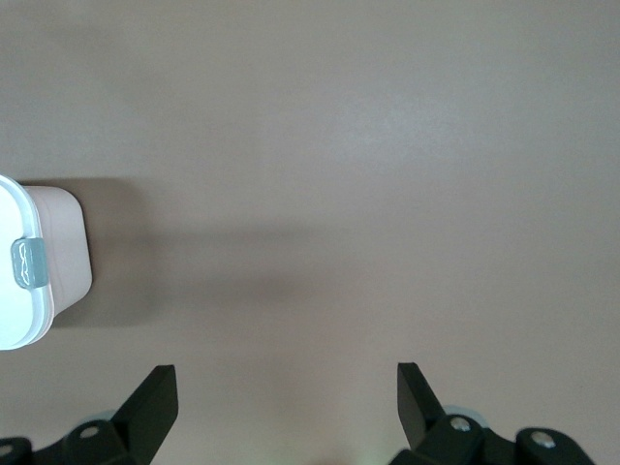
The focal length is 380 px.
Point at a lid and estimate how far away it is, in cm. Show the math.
Pixel: (26, 310)
Edges: (26, 192), (26, 344)
Apparent size = 344 - 192 = 152 px
Real size ~ 20.8 cm
Distance from the camera = focal length * real size / apparent size = 380 * 20.8 / 152 = 52.0 cm
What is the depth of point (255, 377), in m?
0.66
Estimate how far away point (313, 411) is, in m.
0.67
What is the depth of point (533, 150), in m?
0.57
